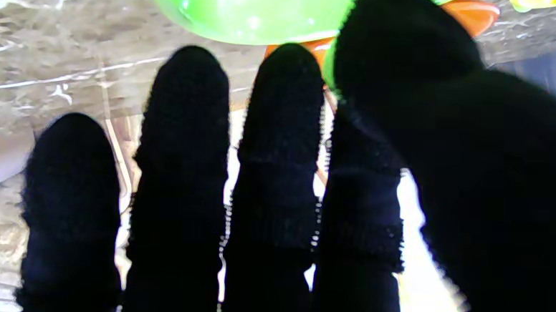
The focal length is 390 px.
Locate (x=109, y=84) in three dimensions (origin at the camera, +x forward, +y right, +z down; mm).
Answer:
(322, -144, -61)

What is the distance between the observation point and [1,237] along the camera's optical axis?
1.244ft

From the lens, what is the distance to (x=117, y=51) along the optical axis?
25.8cm

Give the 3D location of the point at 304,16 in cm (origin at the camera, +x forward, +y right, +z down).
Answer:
(17.3, 1.1, -5.9)

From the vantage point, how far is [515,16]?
0.428 m

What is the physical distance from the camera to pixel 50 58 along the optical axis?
0.784ft

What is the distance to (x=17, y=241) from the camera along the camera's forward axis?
38.4cm

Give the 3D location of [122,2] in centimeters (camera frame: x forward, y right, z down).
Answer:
(20.0, -8.2, -8.0)

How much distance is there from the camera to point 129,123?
0.461m

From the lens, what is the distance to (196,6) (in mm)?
131

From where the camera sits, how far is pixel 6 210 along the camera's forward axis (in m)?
0.394

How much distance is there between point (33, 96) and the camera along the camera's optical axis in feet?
0.976
